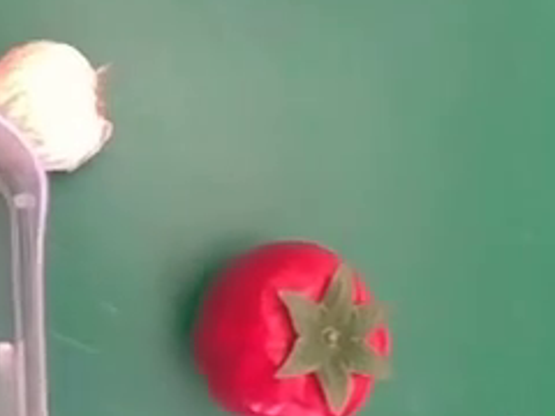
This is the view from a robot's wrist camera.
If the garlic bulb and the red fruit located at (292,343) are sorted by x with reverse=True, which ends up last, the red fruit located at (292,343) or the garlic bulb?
the garlic bulb
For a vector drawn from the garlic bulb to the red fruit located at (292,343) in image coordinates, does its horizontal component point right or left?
right
